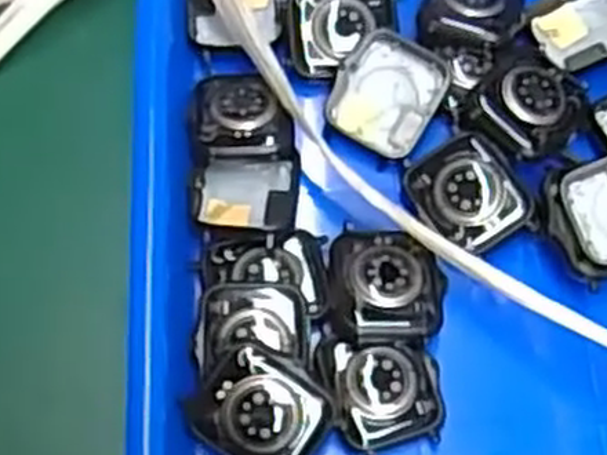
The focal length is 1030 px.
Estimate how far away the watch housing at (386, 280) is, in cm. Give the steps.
Opposite edges: (328, 286), (445, 286)
Physical size ~ 4.1 cm
Size in pixels = 445 - 328 = 117 px
Depth = focal length * physical size / size in pixels = 1030 * 4.1 / 117 = 36.1 cm
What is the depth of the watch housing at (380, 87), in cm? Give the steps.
Opposite edges: (415, 43), (356, 143)
Physical size ~ 4.4 cm
Size in pixels = sqrt((415 - 356)**2 + (143 - 43)**2) = 116 px
Depth = focal length * physical size / size in pixels = 1030 * 4.4 / 116 = 39.1 cm
